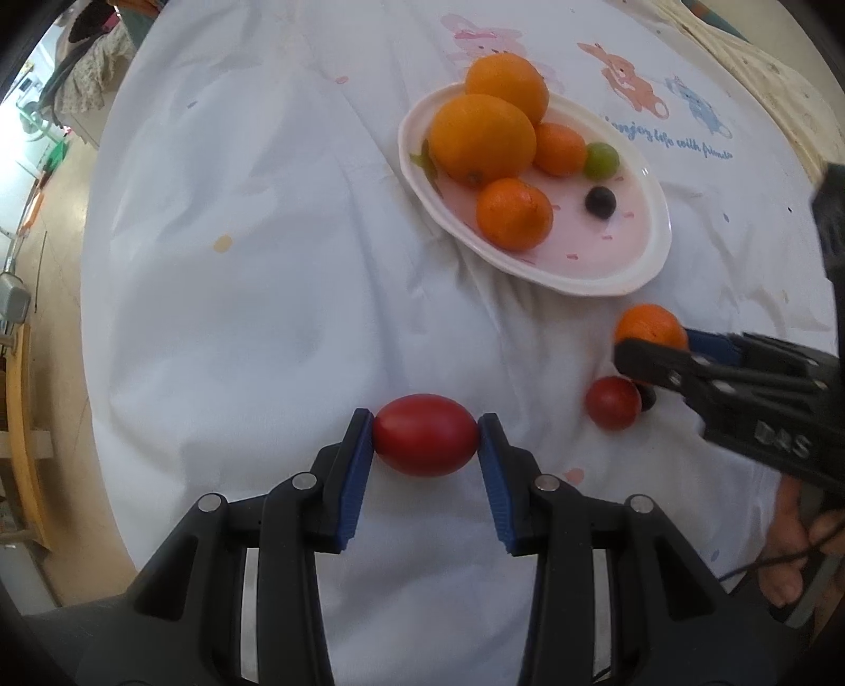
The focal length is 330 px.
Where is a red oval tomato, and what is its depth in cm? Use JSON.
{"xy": [425, 443], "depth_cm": 10.7}
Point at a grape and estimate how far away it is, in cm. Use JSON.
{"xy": [647, 396], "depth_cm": 15.6}
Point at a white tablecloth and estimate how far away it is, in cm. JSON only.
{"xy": [263, 263], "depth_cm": 14.2}
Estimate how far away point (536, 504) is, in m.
0.071
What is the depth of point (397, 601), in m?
0.116
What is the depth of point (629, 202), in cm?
19.7
